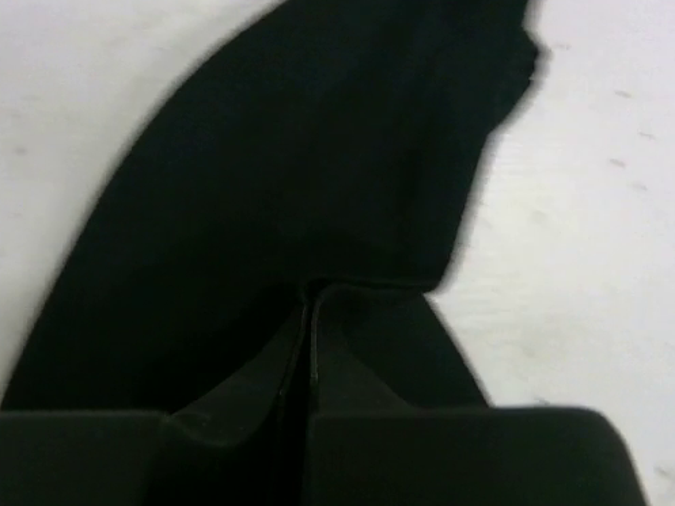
measured distance the surface at (56, 270) to the surface at (500, 152) (mm): 174
camera range to the surface at (573, 34) (mm): 225
real distance the surface at (7, 300) to the surface at (519, 113) (mm): 206
measured depth of the surface at (500, 152) (mm): 219
distance camera to the surface at (519, 113) (mm): 220
